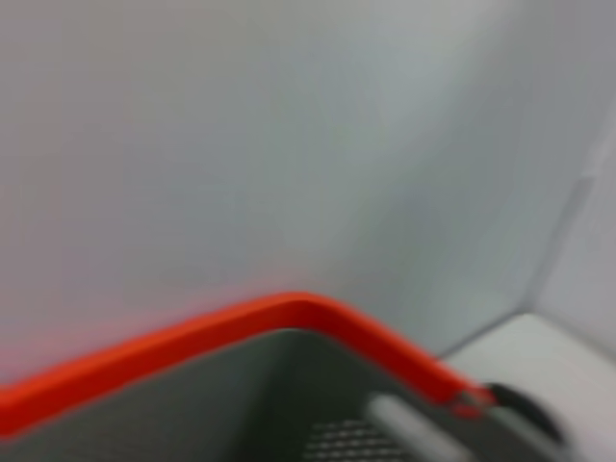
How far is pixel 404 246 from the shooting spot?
1.539ft

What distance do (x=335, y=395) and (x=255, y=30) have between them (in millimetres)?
248

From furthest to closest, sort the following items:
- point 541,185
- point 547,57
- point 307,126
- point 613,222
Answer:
point 613,222 → point 541,185 → point 547,57 → point 307,126

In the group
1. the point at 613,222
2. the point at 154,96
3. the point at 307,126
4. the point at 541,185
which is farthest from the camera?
the point at 613,222

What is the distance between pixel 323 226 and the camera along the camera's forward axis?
0.377m

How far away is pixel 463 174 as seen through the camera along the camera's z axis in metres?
0.486

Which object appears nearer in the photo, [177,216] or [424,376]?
[177,216]

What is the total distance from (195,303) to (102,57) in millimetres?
148

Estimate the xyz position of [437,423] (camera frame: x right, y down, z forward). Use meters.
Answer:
(0.083, 0.116, 0.364)

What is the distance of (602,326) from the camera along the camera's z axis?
0.814 meters

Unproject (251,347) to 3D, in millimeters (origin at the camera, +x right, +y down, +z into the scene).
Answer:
(-31, 70, 362)

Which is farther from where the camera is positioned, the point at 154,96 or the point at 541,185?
the point at 541,185

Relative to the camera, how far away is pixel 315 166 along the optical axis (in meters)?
0.342

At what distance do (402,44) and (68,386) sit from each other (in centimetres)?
25.9

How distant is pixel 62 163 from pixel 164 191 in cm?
5.1

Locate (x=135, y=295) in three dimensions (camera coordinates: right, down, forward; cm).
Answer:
(-8.3, 3.0, 29.4)

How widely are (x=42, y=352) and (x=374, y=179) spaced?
226 mm

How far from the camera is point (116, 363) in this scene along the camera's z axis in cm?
29.3

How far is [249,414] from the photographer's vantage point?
39.6 centimetres

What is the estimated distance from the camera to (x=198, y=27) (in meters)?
0.247

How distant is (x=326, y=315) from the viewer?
0.383 metres

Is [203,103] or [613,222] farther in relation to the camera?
[613,222]

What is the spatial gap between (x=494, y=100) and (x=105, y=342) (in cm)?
34.0
